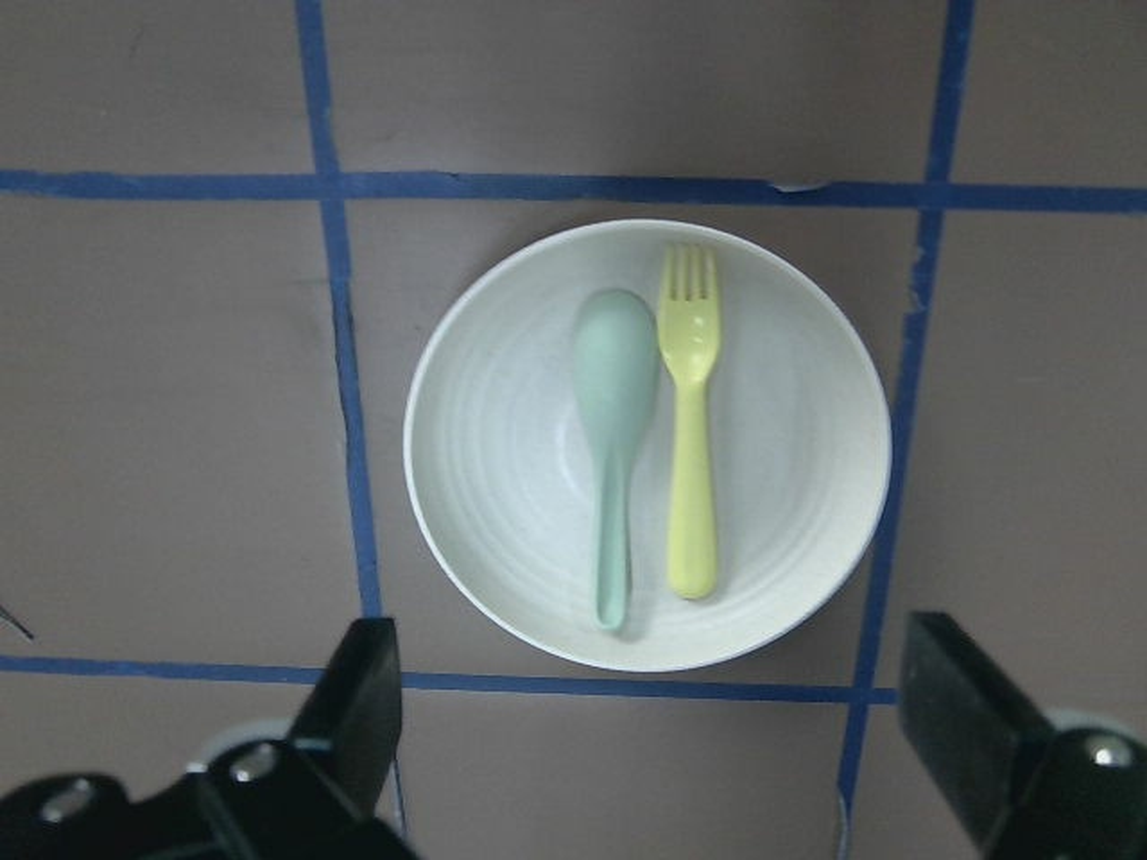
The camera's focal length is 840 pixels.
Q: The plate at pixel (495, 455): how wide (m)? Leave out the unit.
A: 0.196
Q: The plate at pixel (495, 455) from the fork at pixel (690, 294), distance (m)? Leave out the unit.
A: 0.108
